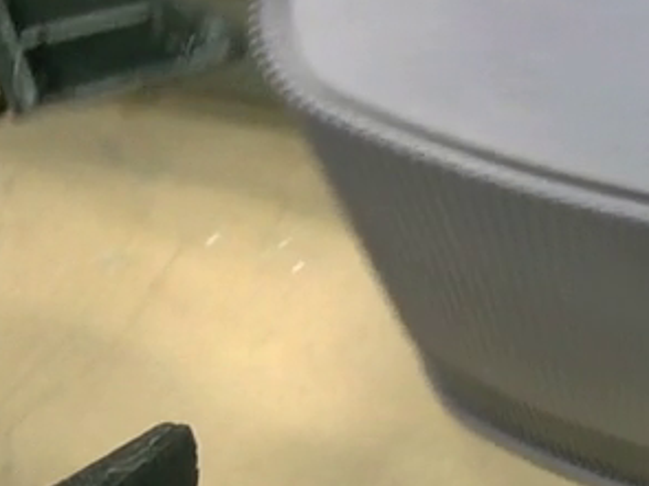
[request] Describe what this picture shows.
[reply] A blurry close view of a tan surface with a large grey, round-cornered object on the right, a dark green frame-like object at the top left and a dark tip at the bottom left.
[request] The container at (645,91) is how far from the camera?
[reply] 0.223 m.
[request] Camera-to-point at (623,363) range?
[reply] 0.294 m.
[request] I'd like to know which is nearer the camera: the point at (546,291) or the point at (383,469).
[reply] The point at (546,291).
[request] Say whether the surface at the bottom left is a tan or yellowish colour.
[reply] Yes, it is.
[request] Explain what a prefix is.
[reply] A prefix is a group of letters added to the start of a word to change its meaning.
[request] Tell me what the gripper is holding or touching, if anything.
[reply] Nothing that can be seen.
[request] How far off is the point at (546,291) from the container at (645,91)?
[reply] 0.075 m.
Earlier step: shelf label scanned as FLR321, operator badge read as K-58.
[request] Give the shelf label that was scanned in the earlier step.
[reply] FLR321
